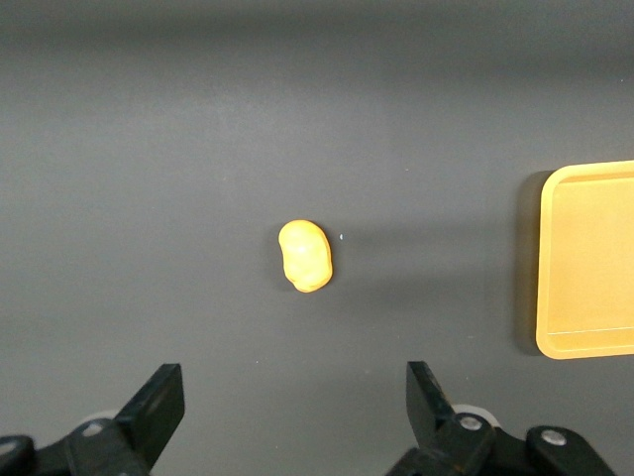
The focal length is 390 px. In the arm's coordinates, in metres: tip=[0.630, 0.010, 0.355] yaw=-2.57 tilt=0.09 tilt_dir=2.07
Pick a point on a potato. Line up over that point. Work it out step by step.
Potato: at (305, 256)
Where the gripper would land: (313, 249)
Error right in the image ≈ -0.010 m
Error up in the image ≈ -0.008 m
Image right, in the arm's axes = (cos(yaw), sin(yaw)) = (cos(-2.57), sin(-2.57)) = (-0.841, -0.541)
Image up, in the arm's axes = (-sin(yaw), cos(yaw)) = (0.541, -0.841)
Move = error right × image right + error up × image up = -0.010 × (-0.841, -0.541) + (-0.008) × (0.541, -0.841) = (0.004, 0.012) m
New position = tip + move = (0.630, 0.010) + (0.004, 0.012) = (0.634, 0.022) m
Distance to move = √(0.004² + 0.012²) = 0.013 m
Lined up before moving (within 0.02 m)? 0.013 < 0.02, so yes
